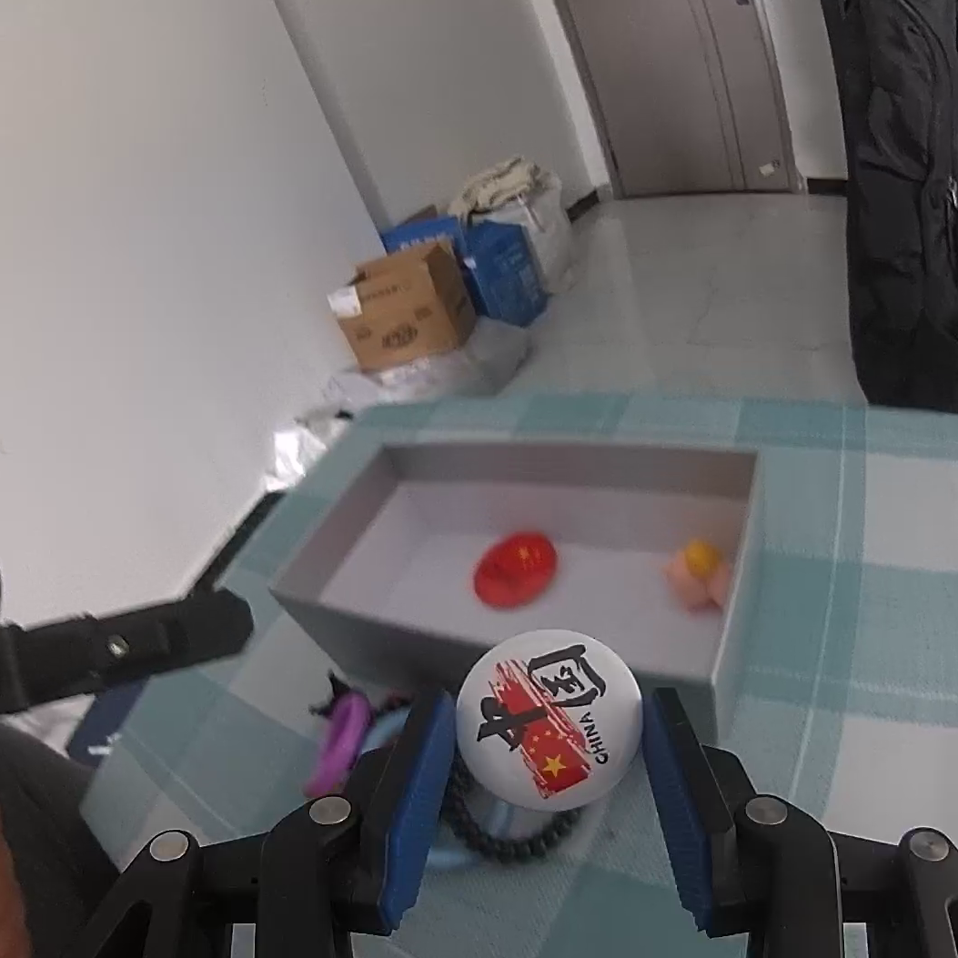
Looking at the picture, would you say the black backpack at <938, 234> is left or right of the red disc?
A) left B) right
Answer: B)
Does the black backpack at <938, 234> lie closer to the camera than the white badge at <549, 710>, or farther from it?
A) farther B) closer
Answer: A)
Tell me: is the grey box at <378, 583> closer to or farther from the camera than the white badge?
A) closer B) farther
Answer: B)
If the robot picked up the black backpack at <938, 234>, would it need to carry it left or right to reach the white badge?
A) left B) right
Answer: A)
Which way does the white badge need to move relative to the camera to reach the red disc, farther or closer?
A) farther B) closer
Answer: A)
Horizontally in the photo, is the path from the grey box at <378, 583> to the white badge to the right or to the left?
A) right B) left
Answer: A)
Is the red disc narrow enough for fingers limited to a 5.5 centimetres opening?
A) No B) Yes
Answer: B)
